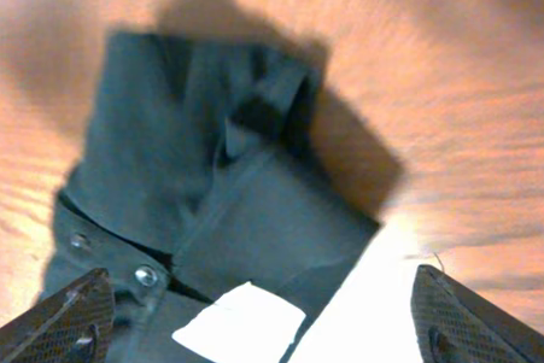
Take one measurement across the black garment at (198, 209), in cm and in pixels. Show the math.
Physical size ≈ 18.2 cm
Opposite edges: (58, 196), (375, 226)
Size in pixels = √((375 − 58)² + (226 − 196)²) = 318 px
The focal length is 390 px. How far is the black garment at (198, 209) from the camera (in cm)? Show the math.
Distance from the camera = focal length × physical size ÷ size in pixels = 390 × 18.2 ÷ 318 = 22.3 cm
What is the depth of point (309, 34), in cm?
23.3
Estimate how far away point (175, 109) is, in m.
0.210
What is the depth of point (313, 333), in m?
0.245
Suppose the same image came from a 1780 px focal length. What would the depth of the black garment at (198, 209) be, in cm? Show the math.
Distance from the camera = focal length × physical size ÷ size in pixels = 1780 × 18.2 ÷ 318 = 101.9 cm
